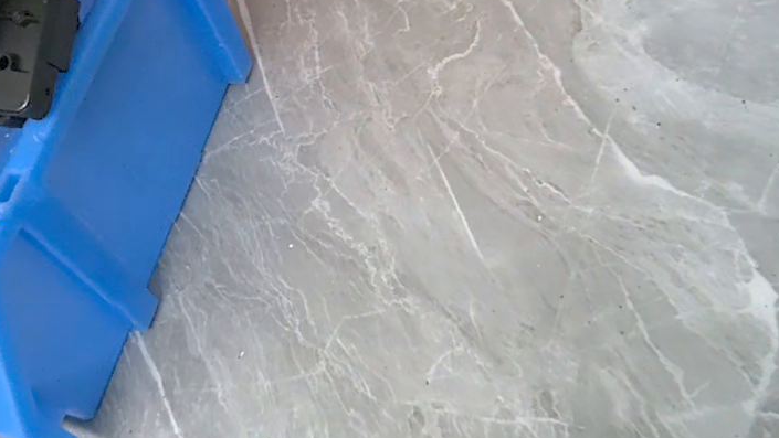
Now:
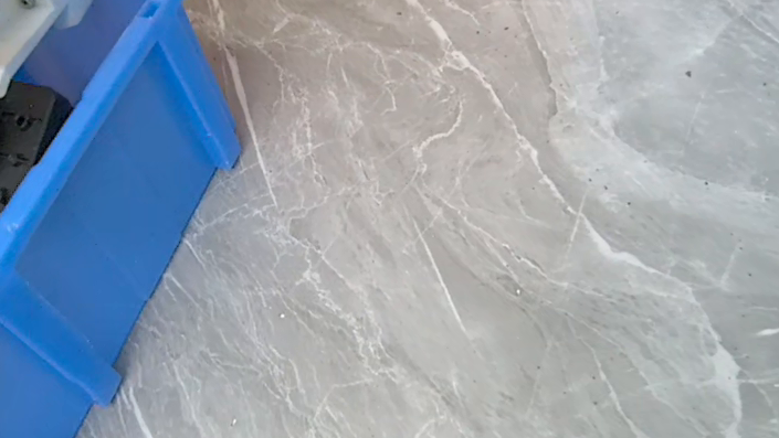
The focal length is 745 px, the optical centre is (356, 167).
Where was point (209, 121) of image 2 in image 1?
[220, 32]
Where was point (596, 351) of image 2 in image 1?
[622, 279]
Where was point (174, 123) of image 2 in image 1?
[173, 43]
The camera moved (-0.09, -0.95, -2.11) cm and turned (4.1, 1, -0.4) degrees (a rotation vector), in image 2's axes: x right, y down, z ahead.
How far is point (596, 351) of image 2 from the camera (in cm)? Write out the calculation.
Same point in image 1: (622, 279)
Lens distortion: small, but non-square pixels can throw off triangulation
Depth ≈ 32.8 cm
